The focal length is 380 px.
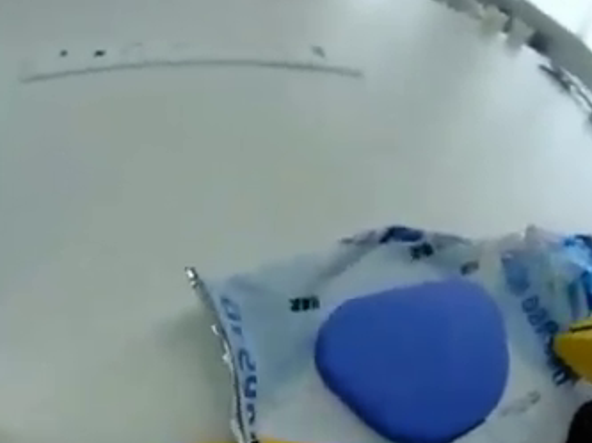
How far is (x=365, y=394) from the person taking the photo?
13.4cm

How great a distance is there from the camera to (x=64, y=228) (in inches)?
6.09

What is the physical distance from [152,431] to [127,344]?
36 mm

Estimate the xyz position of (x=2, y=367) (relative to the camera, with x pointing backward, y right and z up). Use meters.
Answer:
(-0.106, -0.113, -0.053)

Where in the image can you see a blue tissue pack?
(569, 271)

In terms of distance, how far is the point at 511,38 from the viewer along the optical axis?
0.964 m

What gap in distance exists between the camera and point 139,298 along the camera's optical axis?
144mm

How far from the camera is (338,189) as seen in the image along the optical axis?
22.0cm

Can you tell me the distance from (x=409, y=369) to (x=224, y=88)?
0.219 m

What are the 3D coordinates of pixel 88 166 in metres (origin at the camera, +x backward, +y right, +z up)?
(-0.183, -0.111, 0.034)

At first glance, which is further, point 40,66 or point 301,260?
point 40,66

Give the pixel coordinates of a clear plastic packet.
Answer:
[395,360]

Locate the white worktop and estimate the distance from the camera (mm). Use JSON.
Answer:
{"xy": [75, 182], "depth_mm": 174}

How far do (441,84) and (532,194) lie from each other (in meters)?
0.167

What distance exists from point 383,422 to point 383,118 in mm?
232

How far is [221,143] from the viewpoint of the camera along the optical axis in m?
0.220

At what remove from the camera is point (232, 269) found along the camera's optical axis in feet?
0.543

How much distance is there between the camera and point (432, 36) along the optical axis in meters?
0.554

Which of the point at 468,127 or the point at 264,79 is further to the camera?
the point at 468,127

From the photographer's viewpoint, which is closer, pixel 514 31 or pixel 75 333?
pixel 75 333
